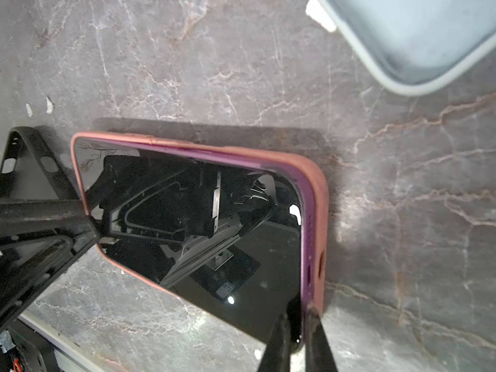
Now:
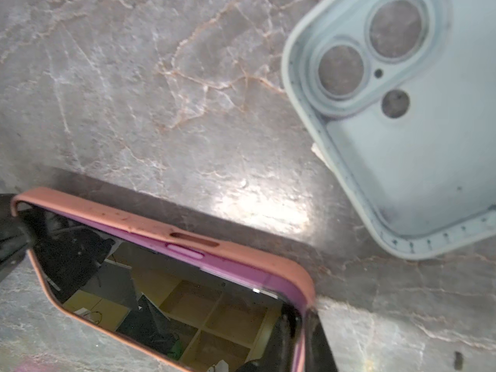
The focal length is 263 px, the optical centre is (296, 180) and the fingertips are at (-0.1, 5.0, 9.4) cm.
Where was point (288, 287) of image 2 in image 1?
[290, 168]
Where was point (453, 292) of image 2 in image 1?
[494, 150]
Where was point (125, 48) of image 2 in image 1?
out of view
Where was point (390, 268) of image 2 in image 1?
[409, 136]
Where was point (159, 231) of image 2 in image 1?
[173, 142]
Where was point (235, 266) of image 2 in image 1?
[239, 156]
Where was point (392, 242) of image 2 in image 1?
[404, 89]
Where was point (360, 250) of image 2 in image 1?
[371, 122]
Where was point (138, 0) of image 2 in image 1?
out of view
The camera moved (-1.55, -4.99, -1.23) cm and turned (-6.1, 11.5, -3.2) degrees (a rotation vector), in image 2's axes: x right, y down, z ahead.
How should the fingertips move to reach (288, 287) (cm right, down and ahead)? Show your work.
Same point in image 1: (290, 168)
Lens distortion: small
Without the rotation = (290, 168) rotated by (6.1, -11.5, 3.2) degrees = (237, 137)
Shift in y = 137 − 287 = -150 px
Pixels from centre = 137 − 180 = -43 px
Depth = (focal length × move down − pixels from centre × move ahead) / shift = (263 × (-4.99) − (-43) × (-1.23)) / (-150) = (-1312.37 − 52.89) / (-150) = -1365.26 / (-150) = 9.1 cm
Right of the camera ≈ -0.3 cm
Down from the camera ≈ 3.5 cm
From the fingertips = (right, down, depth) − fingertips = (-0.3, 3.5, 9.1) − (-0.1, 5.0, 9.4) = (-0.2, -1.5, -0.3) cm
Between the fingers? maybe
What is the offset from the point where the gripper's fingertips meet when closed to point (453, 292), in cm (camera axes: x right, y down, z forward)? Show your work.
Same point in image 1: (494, 150)
Lens distortion: small
Without the rotation = (494, 150) rotated by (6.1, -11.5, 3.2) degrees = (425, 135)
Shift in y = 135 − 292 = -157 px
Pixels from centre = 135 − 180 = -45 px
Depth = (focal length × move down − pixels from centre × move ahead) / shift = (263 × (-4.99) − (-45) × (-1.23)) / (-157) = (-1312.37 − 55.35) / (-157) = -1367.72 / (-157) = 8.7 cm
Right of the camera ≈ 5.2 cm
Down from the camera ≈ 3.5 cm
From the fingertips = (right, down, depth) − fingertips = (5.2, 3.5, 8.7) − (-0.1, 5.0, 9.4) = (5.3, -1.5, -0.7) cm
Between the fingers? no
